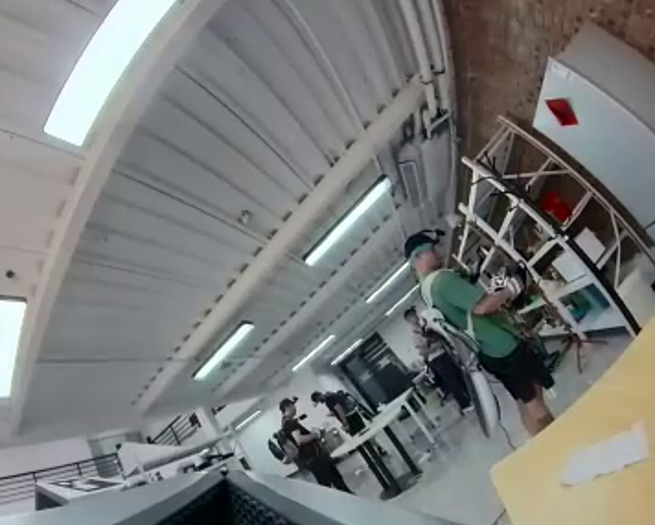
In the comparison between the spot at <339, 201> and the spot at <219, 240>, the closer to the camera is the spot at <219, 240>.
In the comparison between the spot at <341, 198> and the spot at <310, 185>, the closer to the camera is the spot at <310, 185>.
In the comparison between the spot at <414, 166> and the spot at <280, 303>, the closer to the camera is the spot at <414, 166>.
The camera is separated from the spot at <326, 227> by 3.6 m.
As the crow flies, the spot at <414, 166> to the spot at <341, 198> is 0.9 m.
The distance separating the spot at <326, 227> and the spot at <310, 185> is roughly 0.8 m.
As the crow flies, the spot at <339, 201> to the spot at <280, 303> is 1.7 m.
